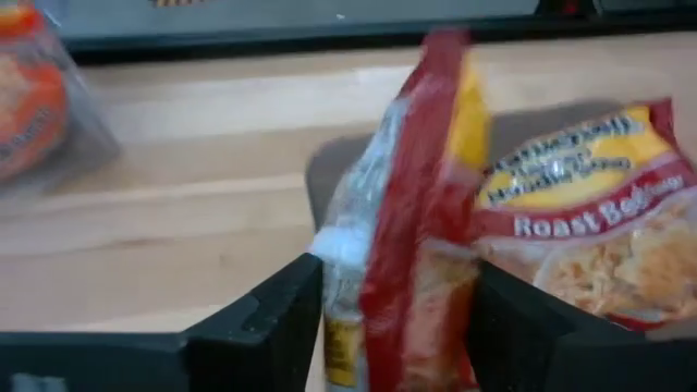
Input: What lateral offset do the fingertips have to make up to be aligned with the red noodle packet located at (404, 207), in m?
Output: I need to move sideways to line up with the red noodle packet located at (404, 207), and the move is 0.003 m right.
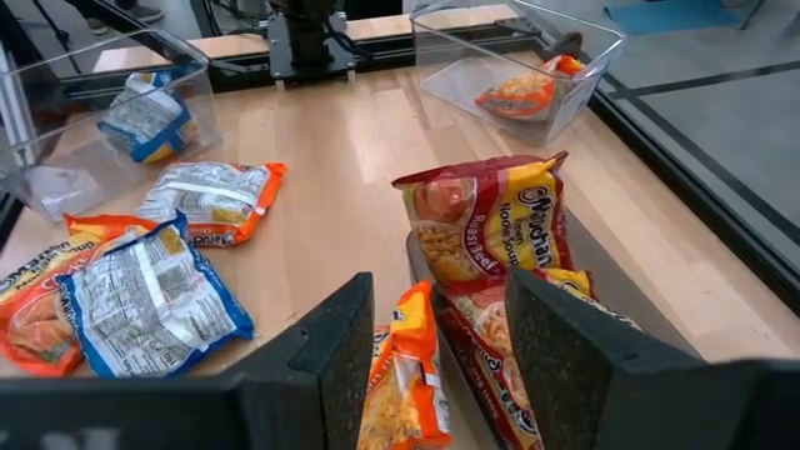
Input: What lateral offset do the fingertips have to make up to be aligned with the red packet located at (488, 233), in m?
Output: I need to move sideways to line up with the red packet located at (488, 233), and the move is 0.054 m right.
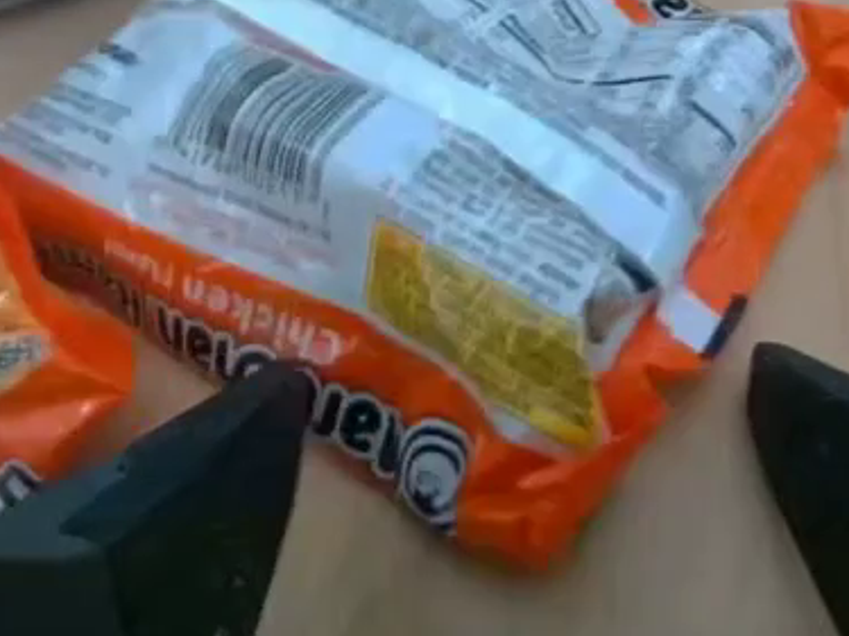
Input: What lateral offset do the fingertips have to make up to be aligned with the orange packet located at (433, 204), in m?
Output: I need to move sideways to line up with the orange packet located at (433, 204), and the move is 0.014 m left.
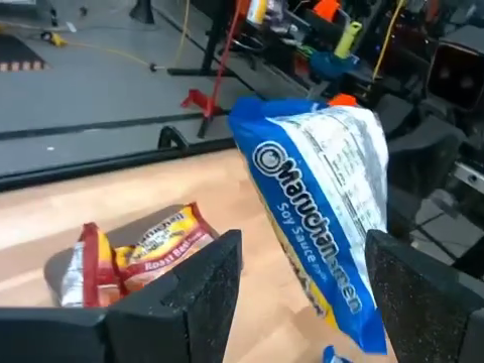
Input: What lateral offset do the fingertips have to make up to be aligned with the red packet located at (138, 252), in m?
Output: I need to move sideways to line up with the red packet located at (138, 252), and the move is 0.171 m left.
